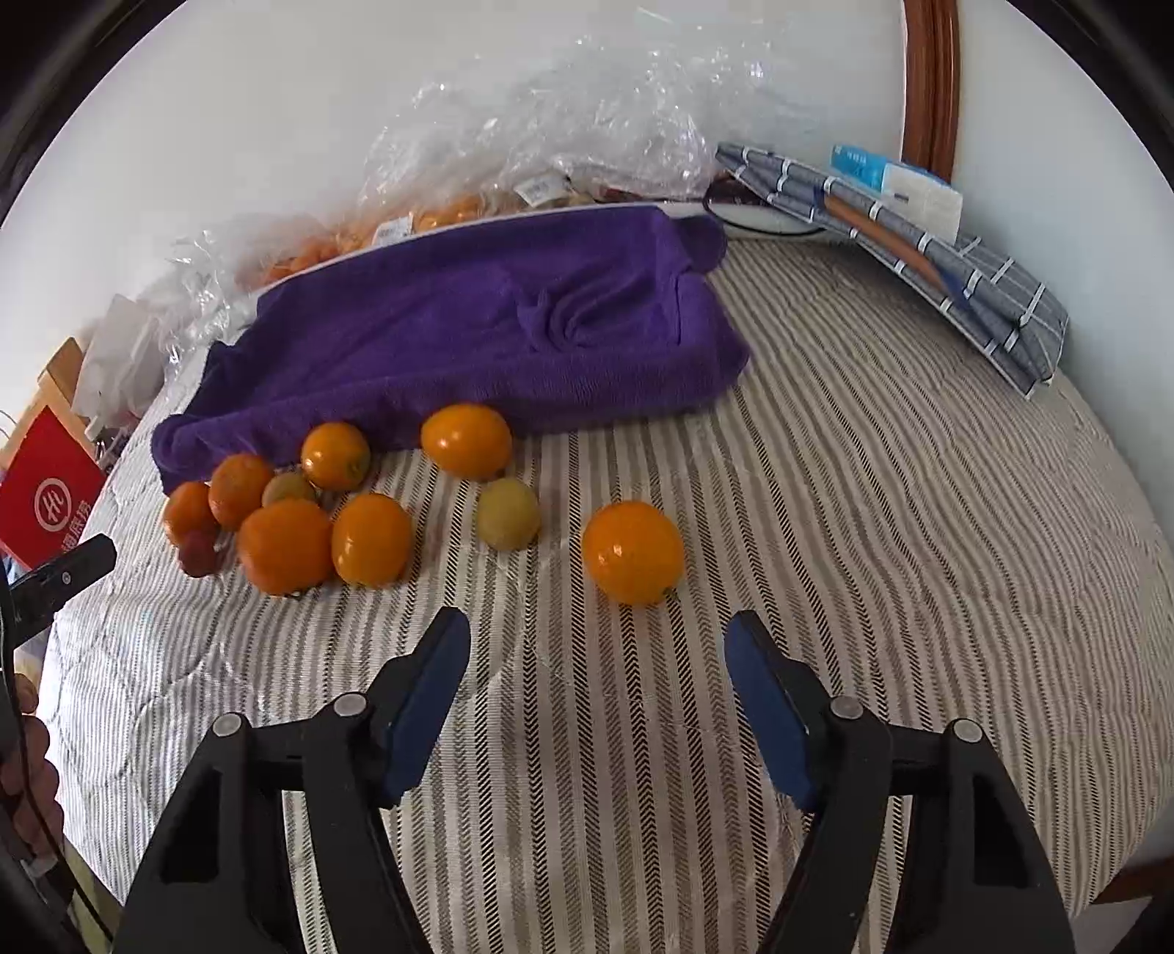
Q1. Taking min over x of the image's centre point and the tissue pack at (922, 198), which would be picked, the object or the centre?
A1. the centre

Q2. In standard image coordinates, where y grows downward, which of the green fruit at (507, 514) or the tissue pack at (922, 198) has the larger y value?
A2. the green fruit

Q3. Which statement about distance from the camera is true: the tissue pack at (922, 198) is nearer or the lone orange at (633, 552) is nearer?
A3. the lone orange is nearer

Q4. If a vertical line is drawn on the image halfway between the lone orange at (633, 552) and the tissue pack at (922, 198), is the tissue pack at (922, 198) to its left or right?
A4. right

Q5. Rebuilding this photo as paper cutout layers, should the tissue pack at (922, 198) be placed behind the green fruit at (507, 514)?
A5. yes

